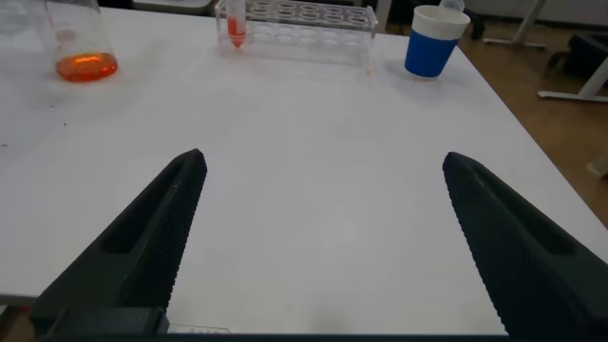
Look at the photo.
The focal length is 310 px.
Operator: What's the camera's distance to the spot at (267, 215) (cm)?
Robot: around 27.5 cm
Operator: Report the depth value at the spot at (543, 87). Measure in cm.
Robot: around 213.8 cm
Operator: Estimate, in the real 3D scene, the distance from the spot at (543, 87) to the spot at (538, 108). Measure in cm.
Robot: around 37.4 cm
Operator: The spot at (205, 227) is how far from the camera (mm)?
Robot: around 261 mm
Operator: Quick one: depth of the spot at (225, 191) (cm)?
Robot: around 29.1 cm
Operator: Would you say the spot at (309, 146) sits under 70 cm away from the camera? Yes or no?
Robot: yes
